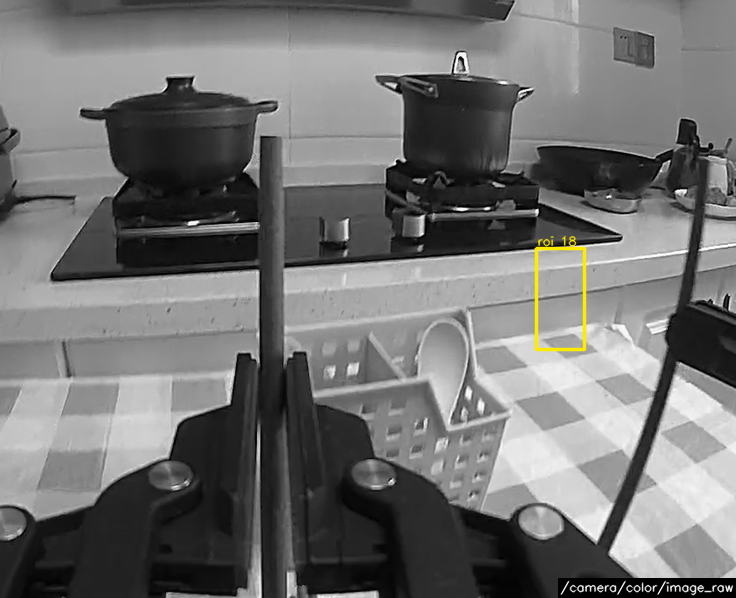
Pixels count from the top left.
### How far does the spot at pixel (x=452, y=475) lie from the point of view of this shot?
about 13.3 inches

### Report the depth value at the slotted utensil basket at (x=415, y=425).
about 12.3 inches

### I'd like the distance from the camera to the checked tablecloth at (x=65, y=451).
about 16.4 inches

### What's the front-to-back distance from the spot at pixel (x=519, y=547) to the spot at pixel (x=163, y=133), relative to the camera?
about 23.1 inches

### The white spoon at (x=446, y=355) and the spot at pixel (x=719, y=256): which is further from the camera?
the spot at pixel (x=719, y=256)

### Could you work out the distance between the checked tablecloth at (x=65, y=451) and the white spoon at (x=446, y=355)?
about 13.2 inches

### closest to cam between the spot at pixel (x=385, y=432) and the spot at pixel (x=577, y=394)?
the spot at pixel (x=385, y=432)

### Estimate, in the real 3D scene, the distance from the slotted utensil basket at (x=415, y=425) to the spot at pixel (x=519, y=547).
about 9.7 inches

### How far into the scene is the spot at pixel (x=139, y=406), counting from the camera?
about 19.6 inches

